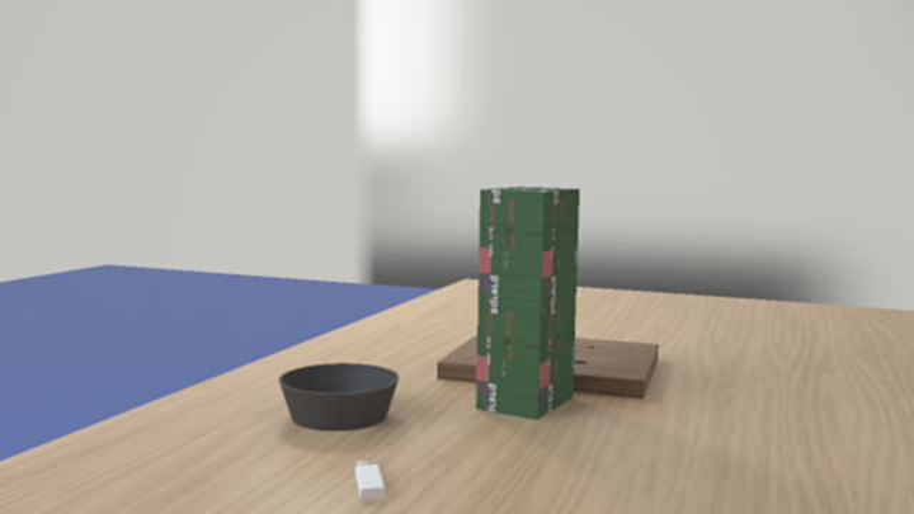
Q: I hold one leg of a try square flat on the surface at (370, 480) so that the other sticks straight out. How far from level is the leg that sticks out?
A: 89°.
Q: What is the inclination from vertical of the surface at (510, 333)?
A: 0°.
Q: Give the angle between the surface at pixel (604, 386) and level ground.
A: 90°.
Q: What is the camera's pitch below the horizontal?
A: 7°.
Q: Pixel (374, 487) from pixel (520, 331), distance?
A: 7.9 inches.
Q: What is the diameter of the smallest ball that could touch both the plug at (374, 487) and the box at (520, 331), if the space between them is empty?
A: 6.0 inches.
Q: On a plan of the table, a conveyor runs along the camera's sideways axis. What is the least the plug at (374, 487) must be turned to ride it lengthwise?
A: 79°.
